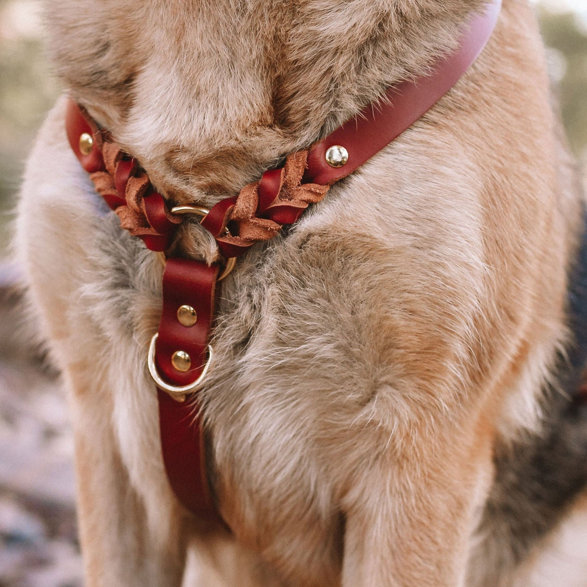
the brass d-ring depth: 18.6 inches
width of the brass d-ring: 1.2 inches
